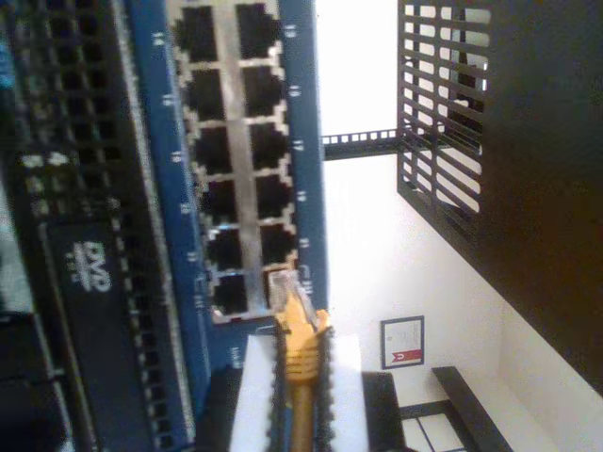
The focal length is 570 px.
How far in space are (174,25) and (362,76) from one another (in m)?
2.454

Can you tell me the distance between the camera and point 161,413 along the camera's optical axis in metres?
0.159

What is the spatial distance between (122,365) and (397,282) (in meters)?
3.695

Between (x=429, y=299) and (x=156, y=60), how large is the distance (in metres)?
3.906

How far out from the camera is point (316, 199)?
0.513ft

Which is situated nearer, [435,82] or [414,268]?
[435,82]

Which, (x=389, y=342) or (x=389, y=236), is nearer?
(x=389, y=236)

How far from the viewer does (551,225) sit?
323 mm

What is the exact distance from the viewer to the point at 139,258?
0.465ft

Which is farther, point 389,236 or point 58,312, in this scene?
point 389,236

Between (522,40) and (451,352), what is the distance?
13.542 ft

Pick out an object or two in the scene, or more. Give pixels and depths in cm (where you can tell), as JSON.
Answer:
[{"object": "switch", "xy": [236, 160], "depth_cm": 14.8}, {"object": "yellow-orange cable", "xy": [300, 368]}, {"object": "clear plug", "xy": [286, 285]}]

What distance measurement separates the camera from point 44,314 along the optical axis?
0.467 feet

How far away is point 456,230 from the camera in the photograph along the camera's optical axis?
457 mm

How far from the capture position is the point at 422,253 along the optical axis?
373.0 centimetres

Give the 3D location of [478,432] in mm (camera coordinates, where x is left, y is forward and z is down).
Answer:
(-1119, 3815, 1378)

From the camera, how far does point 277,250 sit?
16.1 centimetres

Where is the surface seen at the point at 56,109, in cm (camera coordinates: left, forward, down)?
(5.5, 12.6, -2.5)
